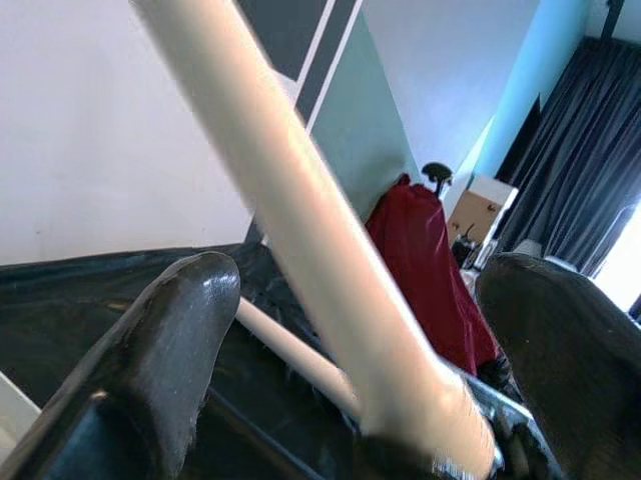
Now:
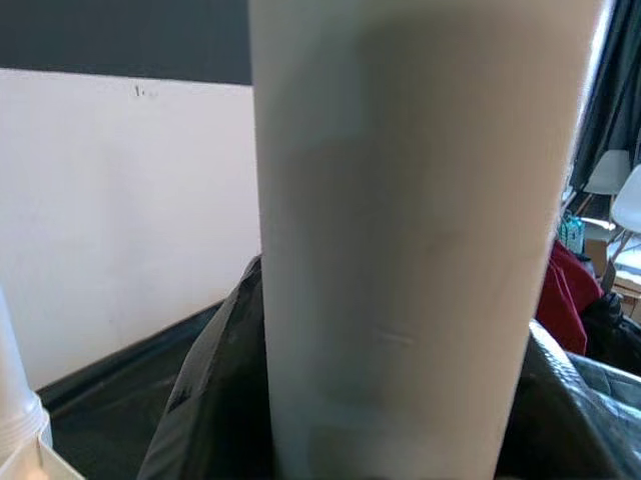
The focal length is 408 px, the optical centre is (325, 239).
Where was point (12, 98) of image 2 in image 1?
out of view
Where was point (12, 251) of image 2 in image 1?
out of view
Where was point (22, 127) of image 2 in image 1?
out of view
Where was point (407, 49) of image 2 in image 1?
out of view
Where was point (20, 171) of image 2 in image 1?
[30, 31]
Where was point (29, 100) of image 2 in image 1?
out of view
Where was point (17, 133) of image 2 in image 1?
out of view
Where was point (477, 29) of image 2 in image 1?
out of view
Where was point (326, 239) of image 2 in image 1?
out of view
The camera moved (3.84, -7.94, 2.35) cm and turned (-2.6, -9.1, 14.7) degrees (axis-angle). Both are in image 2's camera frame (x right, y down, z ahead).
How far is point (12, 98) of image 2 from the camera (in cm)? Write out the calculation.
Same point in image 1: out of view, so can't triangulate
Depth by eye ≈ 37.4 cm
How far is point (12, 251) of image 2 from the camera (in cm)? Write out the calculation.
Same point in image 1: out of view, so can't triangulate
Depth by eye ≈ 39.9 cm
